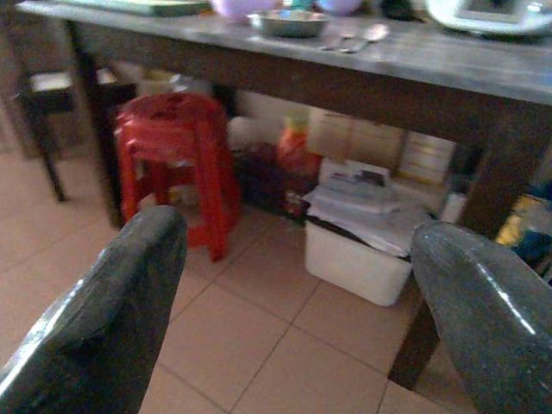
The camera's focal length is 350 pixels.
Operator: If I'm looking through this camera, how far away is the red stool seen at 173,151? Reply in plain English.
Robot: Depth: 0.930 m.
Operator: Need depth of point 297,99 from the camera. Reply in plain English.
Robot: 0.592 m or so.
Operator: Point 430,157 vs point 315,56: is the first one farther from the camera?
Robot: Yes.
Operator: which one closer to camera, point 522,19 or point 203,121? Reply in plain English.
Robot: The closer one is point 522,19.
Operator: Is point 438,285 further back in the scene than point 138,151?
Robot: No.
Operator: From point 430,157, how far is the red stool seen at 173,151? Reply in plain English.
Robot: About 0.743 m.
